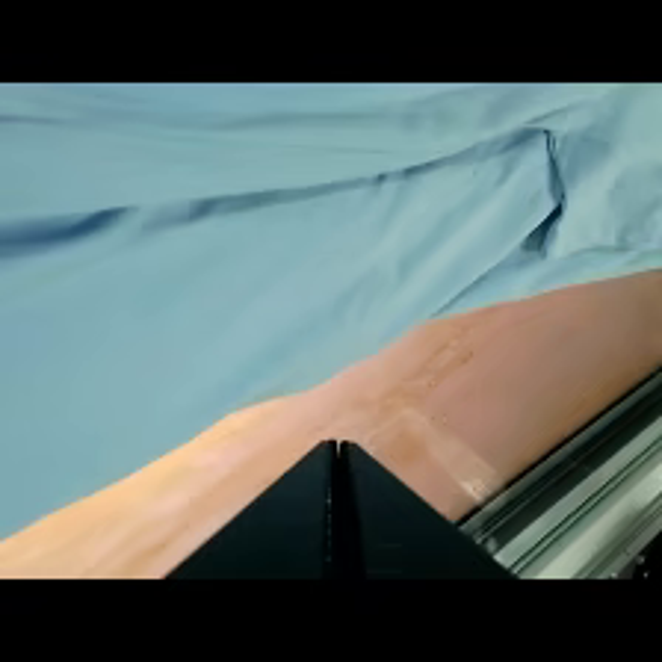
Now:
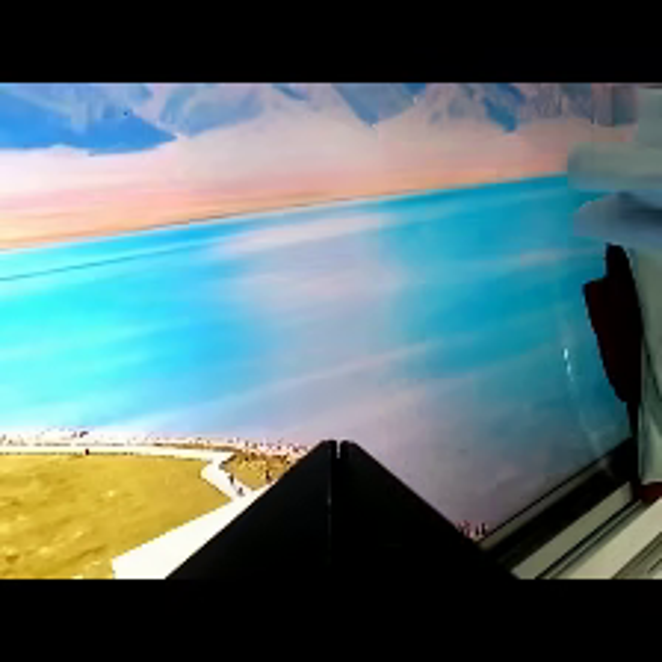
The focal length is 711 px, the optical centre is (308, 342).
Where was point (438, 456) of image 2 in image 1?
[515, 377]
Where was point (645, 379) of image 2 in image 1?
out of view
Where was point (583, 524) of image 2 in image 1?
[652, 430]
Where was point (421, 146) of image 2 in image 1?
out of view
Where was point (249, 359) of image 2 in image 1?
[286, 284]
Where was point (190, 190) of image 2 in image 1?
out of view
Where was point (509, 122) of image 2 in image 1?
out of view
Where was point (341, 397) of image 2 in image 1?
[409, 321]
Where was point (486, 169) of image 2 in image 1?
out of view
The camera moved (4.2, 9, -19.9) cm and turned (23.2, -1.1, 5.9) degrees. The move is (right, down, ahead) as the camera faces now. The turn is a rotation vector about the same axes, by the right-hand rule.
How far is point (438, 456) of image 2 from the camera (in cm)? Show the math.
Match in image 1: (515, 377)
Lens distortion: small
Corrected for the turn = (515, 377) rotated by (-23.2, 1.1, -5.9) degrees = (571, 663)
Parallax in y = 663 - 456 = 207 px
Pixels from centre = 663 - 342 = 321 px
Depth = (focal length · move down - pixels from centre · move ahead) / parallax = (711 · 9 - 321 · (-19.9)) / 207 = (6399 - (-6387.9)) / 207 = 12786.9 / 207 = 61.8 cm
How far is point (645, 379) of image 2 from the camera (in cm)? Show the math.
Match in image 1: out of view, so can't triangulate
Estimated depth ≈ 82.6 cm
